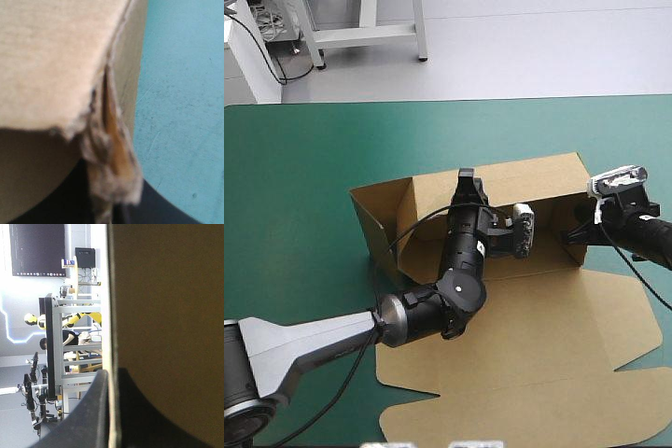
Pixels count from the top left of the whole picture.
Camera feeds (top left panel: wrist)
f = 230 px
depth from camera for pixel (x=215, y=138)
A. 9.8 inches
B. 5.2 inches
A
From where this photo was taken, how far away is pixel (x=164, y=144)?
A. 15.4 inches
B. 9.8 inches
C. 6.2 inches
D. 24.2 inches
B
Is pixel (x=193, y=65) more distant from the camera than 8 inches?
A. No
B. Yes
B
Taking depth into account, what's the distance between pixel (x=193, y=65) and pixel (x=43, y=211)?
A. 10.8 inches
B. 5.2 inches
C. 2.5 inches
A
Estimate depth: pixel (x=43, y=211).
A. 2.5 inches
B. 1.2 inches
A
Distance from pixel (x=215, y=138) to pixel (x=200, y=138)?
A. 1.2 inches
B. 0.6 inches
B
